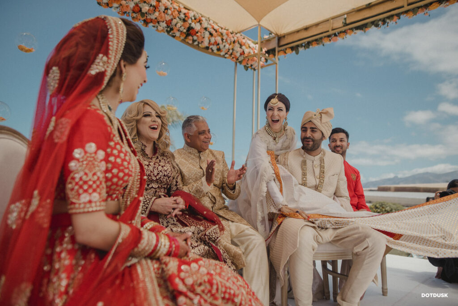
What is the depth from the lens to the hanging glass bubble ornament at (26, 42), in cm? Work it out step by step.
Opposite edges: (26, 32), (26, 53)
Actual size parallel to the image plane: about 30.0 cm
Size in the image = 53 - 32 = 21 px
Focal length: about 300 px
Distance from the camera = focal length * actual size / size in the image = 300 * 30.0 / 21 = 428.6 cm
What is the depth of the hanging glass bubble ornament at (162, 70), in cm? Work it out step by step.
Opposite edges: (162, 62), (162, 76)
Actual size parallel to the image plane: about 25.5 cm
Size in the image = 76 - 62 = 14 px
Distance from the camera = focal length * actual size / size in the image = 300 * 25.5 / 14 = 546.4 cm
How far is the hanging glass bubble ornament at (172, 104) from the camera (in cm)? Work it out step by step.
Opposite edges: (171, 96), (171, 110)
Actual size parallel to the image plane: about 26.5 cm
Size in the image = 110 - 96 = 14 px
Distance from the camera = focal length * actual size / size in the image = 300 * 26.5 / 14 = 567.9 cm
